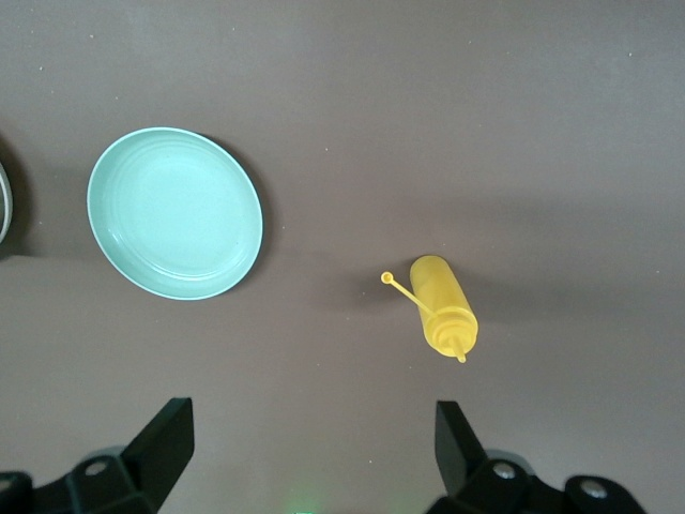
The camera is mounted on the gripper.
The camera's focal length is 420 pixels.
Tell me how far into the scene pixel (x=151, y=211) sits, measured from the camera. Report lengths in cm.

approximately 48.1 centimeters

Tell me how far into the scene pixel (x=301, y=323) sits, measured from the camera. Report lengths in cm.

approximately 53.0 centimeters

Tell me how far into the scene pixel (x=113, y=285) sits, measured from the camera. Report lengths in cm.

approximately 52.3 centimeters

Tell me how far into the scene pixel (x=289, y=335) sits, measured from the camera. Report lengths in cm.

approximately 53.6 centimeters

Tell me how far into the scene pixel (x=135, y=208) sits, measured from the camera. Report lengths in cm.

approximately 48.0 centimeters

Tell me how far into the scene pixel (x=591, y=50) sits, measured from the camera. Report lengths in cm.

approximately 40.8 centimeters

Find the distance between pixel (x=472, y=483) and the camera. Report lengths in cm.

approximately 10.1 centimeters

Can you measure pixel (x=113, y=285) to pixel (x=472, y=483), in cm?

approximately 53.3 centimeters

